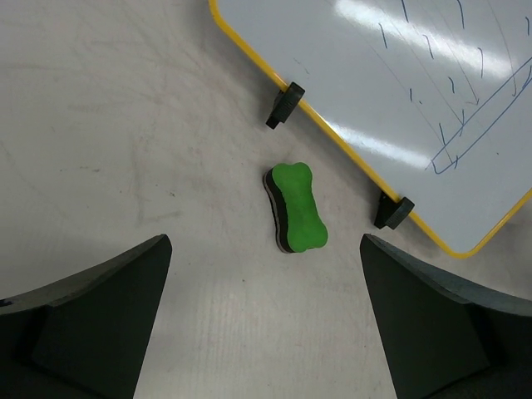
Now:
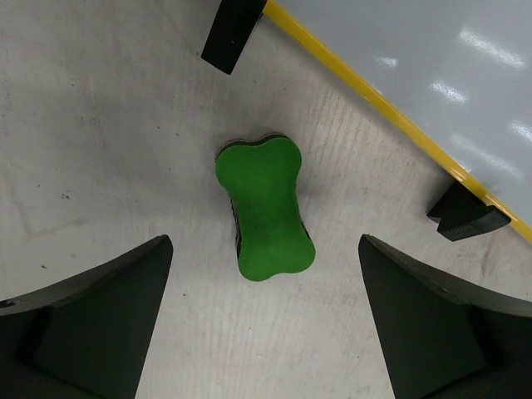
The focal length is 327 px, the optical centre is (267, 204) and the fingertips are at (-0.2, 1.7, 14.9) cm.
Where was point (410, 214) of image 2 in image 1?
[364, 223]
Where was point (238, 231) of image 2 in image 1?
[278, 225]
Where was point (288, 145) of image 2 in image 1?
[305, 166]
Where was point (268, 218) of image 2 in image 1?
[300, 206]
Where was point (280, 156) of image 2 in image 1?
[302, 170]
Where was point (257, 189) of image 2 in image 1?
[294, 187]
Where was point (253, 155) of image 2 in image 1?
[290, 168]
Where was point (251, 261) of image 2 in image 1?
[294, 235]
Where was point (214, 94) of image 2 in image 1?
[260, 146]
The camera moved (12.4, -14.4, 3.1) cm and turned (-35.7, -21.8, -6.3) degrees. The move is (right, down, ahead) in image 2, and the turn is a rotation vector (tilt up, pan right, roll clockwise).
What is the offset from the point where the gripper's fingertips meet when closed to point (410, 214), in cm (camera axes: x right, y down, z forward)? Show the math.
Same point in image 1: (364, 223)
Lens distortion: small
With the camera's turn undone = (364, 223) rotated by (35.7, 21.8, 6.3) degrees = (579, -5)
Parallax in y = -5 - 214 = -219 px
Pixels from centre = -5 - 204 = -209 px
Depth = (focal length * move down - pixels from centre * move ahead) / parallax = (327 * (-14.4) - (-209) * 3.1) / (-219) = (-4708.8 - (-647.9)) / (-219) = -4060.9 / (-219) = 18.5 cm
Right of the camera = (x - centre x) * depth / focal length = (410 - 267) * 18.5 / 327 = 8.1 cm
Down from the camera = (y - centre y) * depth / focal length = (214 - 204) * 18.5 / 327 = 0.6 cm
Offset = (right, down, depth) - fingertips = (8.1, 0.6, 18.5) - (-0.2, 1.7, 14.9) = (8.3, -1.1, 3.6) cm
Between the fingers? no
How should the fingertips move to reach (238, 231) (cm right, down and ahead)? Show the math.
Same point in image 1: (278, 225)
Lens distortion: small
With the camera's turn undone = (278, 225) rotated by (35.7, 21.8, 6.3) degrees = (441, -3)
Parallax in y = -3 - 231 = -234 px
Pixels from centre = -3 - 204 = -207 px
Depth = (focal length * move down - pixels from centre * move ahead) / parallax = (327 * (-14.4) - (-207) * 3.1) / (-234) = (-4708.8 - (-641.7)) / (-234) = -4067.1 / (-234) = 17.4 cm
Right of the camera = (x - centre x) * depth / focal length = (238 - 267) * 17.4 / 327 = -1.5 cm
Down from the camera = (y - centre y) * depth / focal length = (231 - 204) * 17.4 / 327 = 1.4 cm
Offset = (right, down, depth) - fingertips = (-1.5, 1.4, 17.4) - (-0.2, 1.7, 14.9) = (-1.3, -0.3, 2.5) cm
Between the fingers? no
